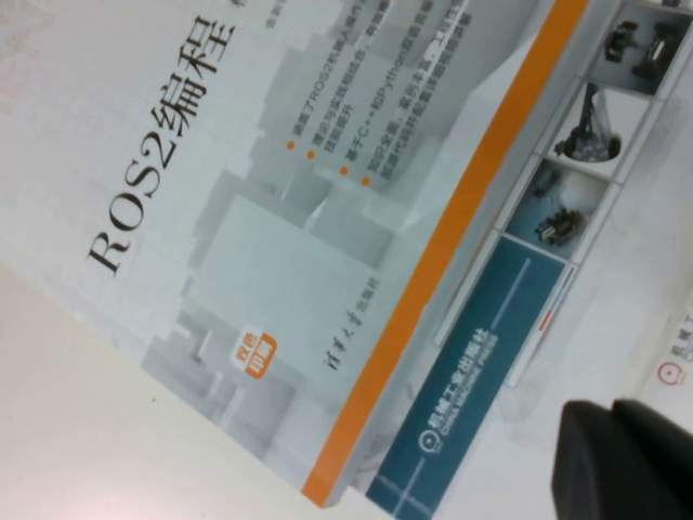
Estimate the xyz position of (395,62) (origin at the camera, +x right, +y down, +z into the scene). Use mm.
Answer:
(15, -60, 188)

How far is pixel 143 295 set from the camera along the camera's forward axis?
21.2 cm

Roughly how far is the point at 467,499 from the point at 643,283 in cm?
7.7

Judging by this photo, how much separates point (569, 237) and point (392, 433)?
76mm

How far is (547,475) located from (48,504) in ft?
0.71

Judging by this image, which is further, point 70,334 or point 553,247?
point 70,334

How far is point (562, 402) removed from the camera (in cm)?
18.2

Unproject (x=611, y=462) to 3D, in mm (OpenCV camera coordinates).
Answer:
(37, 26, 92)

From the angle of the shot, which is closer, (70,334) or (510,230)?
(510,230)

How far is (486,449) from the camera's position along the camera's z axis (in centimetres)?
18.6

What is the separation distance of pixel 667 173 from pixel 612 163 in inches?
0.55

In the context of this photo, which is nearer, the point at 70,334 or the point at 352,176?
the point at 352,176

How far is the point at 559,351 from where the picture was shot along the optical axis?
0.18 m

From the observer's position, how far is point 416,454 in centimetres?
19.2

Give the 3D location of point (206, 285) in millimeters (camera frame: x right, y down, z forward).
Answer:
(-43, 4, 203)

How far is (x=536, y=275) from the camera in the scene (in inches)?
7.25

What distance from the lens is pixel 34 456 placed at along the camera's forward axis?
0.29 meters

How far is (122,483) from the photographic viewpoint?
274 mm

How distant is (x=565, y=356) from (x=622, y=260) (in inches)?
1.19

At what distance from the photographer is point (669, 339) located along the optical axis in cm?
17.8

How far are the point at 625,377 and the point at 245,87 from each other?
13.9 cm
